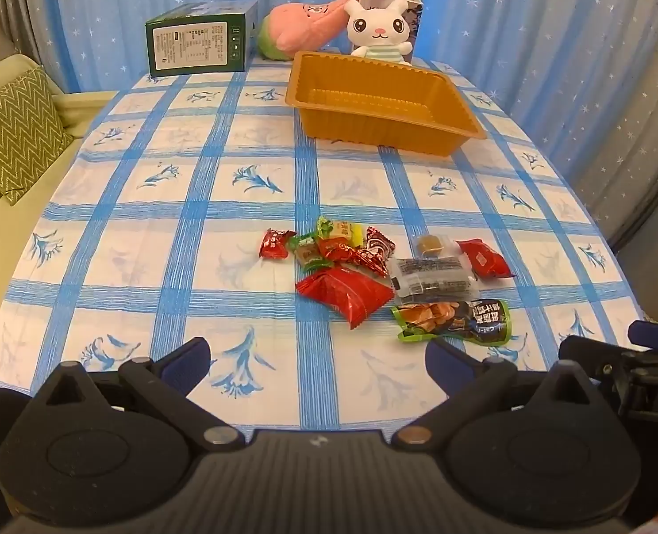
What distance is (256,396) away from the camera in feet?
0.748

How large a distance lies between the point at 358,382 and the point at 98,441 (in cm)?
21.6

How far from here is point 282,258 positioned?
12.05 inches

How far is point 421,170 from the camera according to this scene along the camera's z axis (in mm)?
423

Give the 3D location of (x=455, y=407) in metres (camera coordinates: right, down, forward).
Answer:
(0.030, 0.033, 0.069)

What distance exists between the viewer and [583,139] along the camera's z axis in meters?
0.853

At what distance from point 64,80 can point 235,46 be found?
107.0 cm

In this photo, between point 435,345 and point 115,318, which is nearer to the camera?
point 435,345

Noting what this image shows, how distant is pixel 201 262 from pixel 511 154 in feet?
1.728

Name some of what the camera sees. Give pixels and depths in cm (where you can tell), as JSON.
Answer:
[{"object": "zigzag cushion", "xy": [13, 131]}, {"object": "red pillow pack", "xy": [483, 259], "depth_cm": 30.9}, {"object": "white bunny plush", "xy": [378, 29], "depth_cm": 50.7}, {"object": "empty orange tray", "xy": [455, 115], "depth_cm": 46.0}, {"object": "pink plush", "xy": [302, 23], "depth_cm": 54.8}, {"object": "clear dark bar pack", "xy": [433, 278]}]

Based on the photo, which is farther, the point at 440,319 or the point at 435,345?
the point at 440,319

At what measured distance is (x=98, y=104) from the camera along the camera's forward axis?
854 millimetres

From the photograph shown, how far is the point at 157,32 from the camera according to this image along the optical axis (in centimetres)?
45.6

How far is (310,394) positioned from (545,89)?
106.6cm

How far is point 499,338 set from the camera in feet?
0.875

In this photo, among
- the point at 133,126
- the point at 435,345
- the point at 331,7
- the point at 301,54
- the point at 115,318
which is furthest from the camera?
the point at 331,7

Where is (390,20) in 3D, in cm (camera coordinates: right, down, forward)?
(12.4, -47.2, 49.8)

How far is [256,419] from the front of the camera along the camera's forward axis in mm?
217
